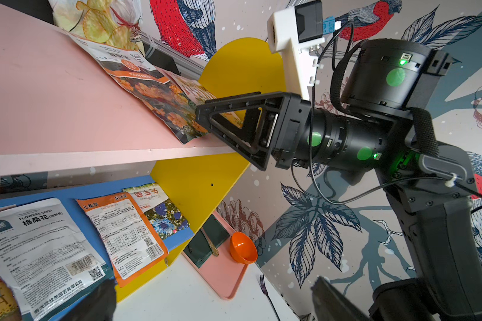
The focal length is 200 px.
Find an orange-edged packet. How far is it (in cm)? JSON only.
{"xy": [133, 244], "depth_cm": 38.3}
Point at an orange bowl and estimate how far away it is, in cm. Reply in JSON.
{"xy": [243, 249], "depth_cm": 73.1}
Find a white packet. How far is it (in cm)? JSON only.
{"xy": [38, 251], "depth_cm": 28.1}
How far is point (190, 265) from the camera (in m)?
0.601
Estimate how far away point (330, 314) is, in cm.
8.1
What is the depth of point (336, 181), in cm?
66.8
